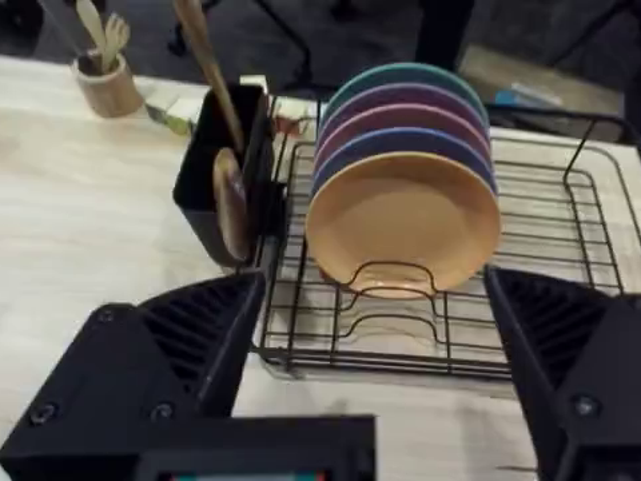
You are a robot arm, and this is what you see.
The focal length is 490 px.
From this vantage point, how far off is the rack at (x=602, y=254)?
About 21.2 inches

Estimate depth: the tan bowl at (x=401, y=223).
About 17.7 inches

Please give distance of the rack at (x=602, y=254) from the spot at (x=474, y=40).
About 79.7 inches

What's the range from the camera to the spot at (x=298, y=271)?
About 20.3 inches

Tell me the distance between the camera and the spot at (x=337, y=74).
About 78.8 inches

Give me the range from the camera to the black caddy at (x=199, y=171).
About 17.8 inches

which one is more distant the spot at (x=474, y=40) or the spot at (x=338, y=173)
The spot at (x=474, y=40)

